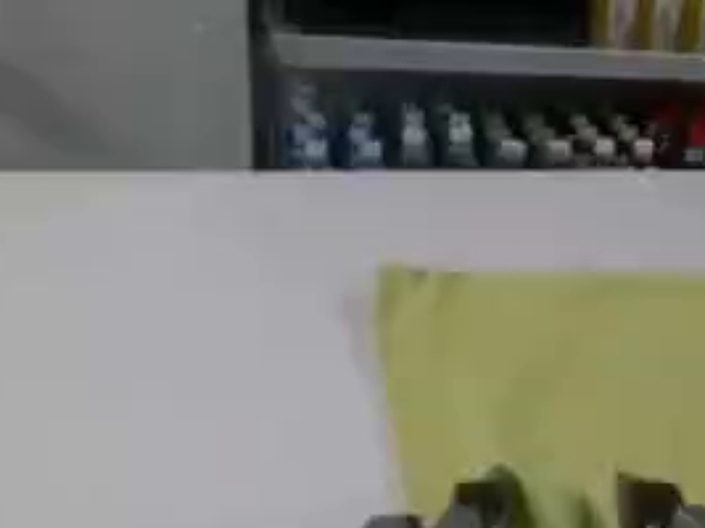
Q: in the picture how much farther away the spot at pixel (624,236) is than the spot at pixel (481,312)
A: 3.1 inches.
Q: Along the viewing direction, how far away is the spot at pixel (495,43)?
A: 47.5 inches.
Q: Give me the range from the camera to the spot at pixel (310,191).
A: 19.9 inches.
